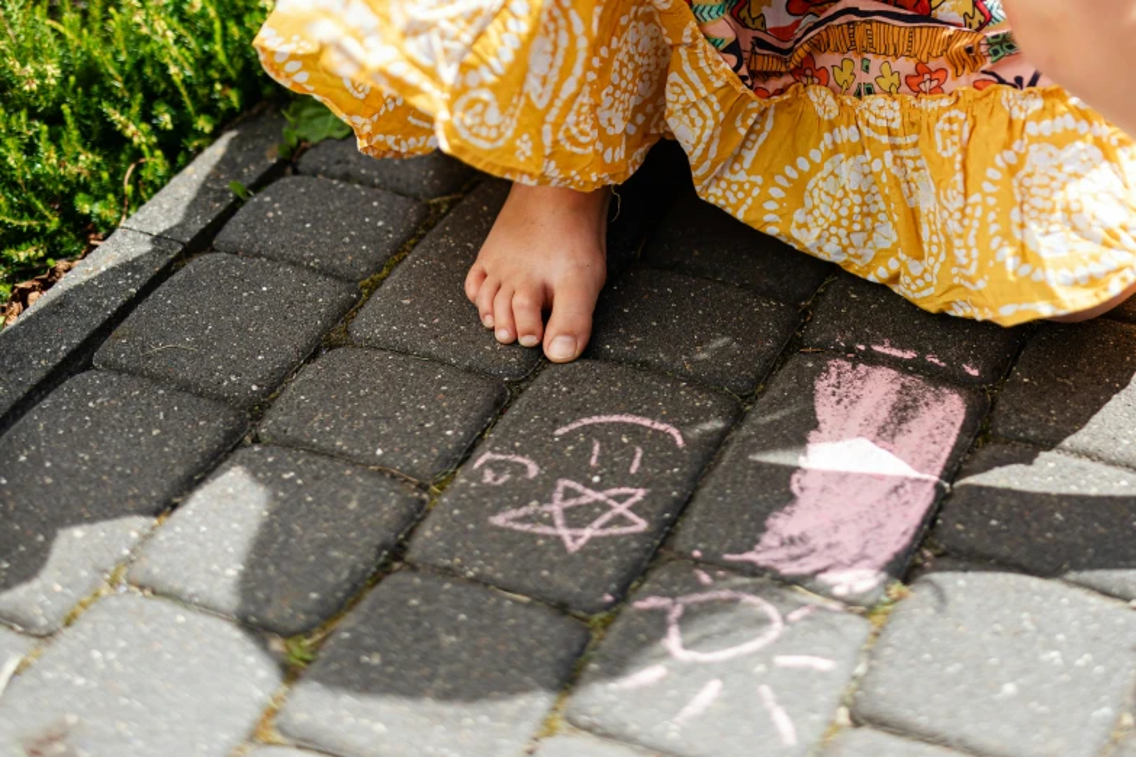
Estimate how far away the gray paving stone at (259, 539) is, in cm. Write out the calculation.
Endpoints: (129, 578), (423, 499)
True size ≈ 17.2 cm
Size in the image = √((423 − 129)² + (578 − 499)²) = 304 px
Focal length ≈ 2910 px
Depth = focal length × true size ÷ size in the image = 2910 × 17.2 ÷ 304 = 164.6 cm
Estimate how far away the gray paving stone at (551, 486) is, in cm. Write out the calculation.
Endpoints: (407, 560), (735, 404)
True size ≈ 20.8 cm
Size in the image = √((735 − 407)² + (560 − 404)²) = 363 px
Depth = focal length × true size ÷ size in the image = 2910 × 20.8 ÷ 363 = 166.7 cm
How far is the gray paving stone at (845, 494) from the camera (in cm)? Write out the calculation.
Endpoints: (884, 365), (776, 577)
True size ≈ 13.6 cm
Size in the image = √((884 − 776)² + (577 − 365)²) = 238 px
Depth = focal length × true size ÷ size in the image = 2910 × 13.6 ÷ 238 = 166.3 cm
